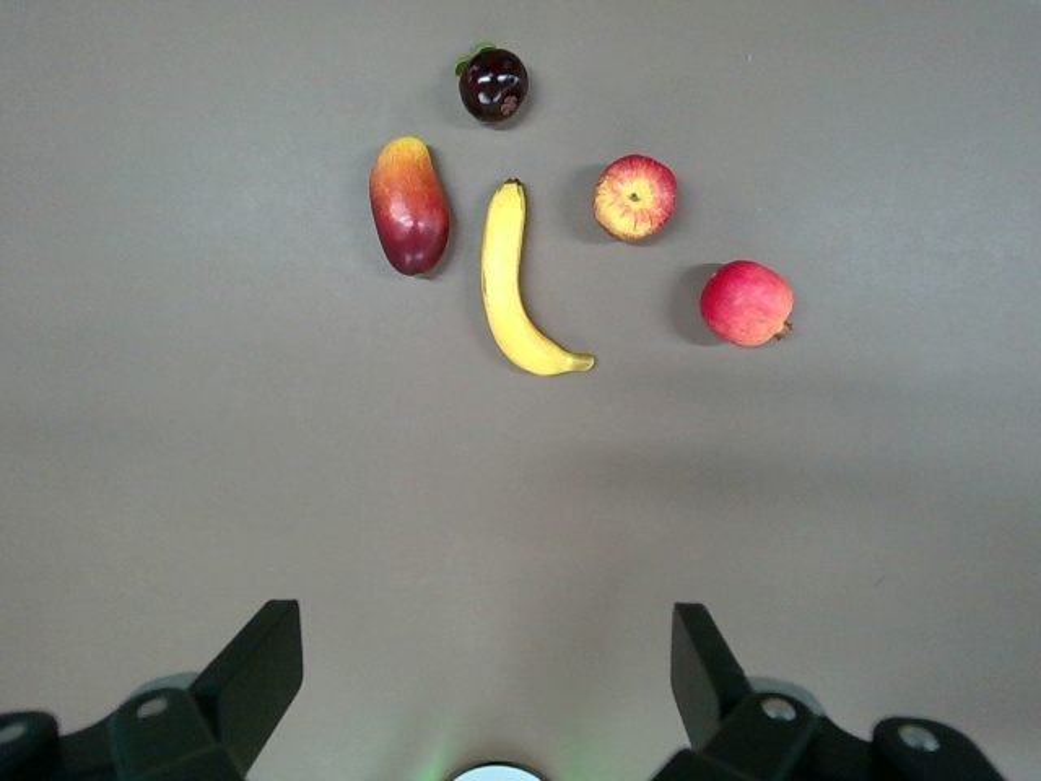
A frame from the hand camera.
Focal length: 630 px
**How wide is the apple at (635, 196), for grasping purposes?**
70 mm

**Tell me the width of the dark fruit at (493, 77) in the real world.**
59 mm

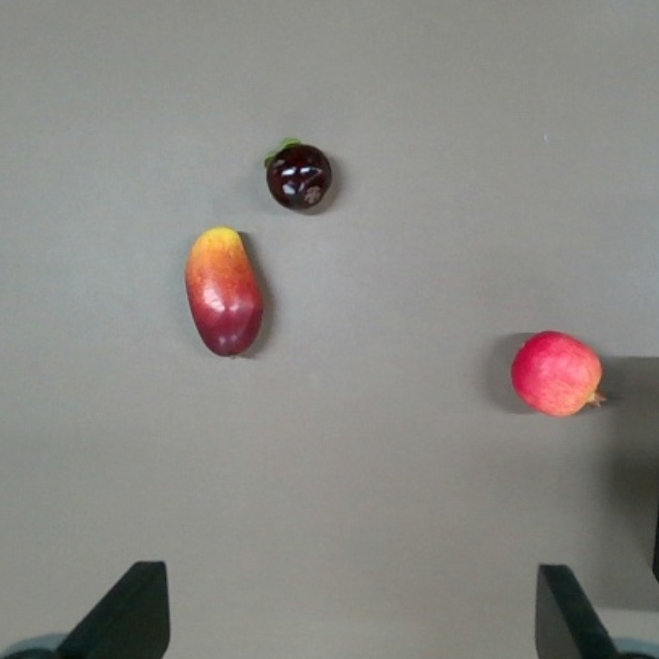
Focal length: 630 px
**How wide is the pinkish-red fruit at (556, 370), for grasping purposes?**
78 mm

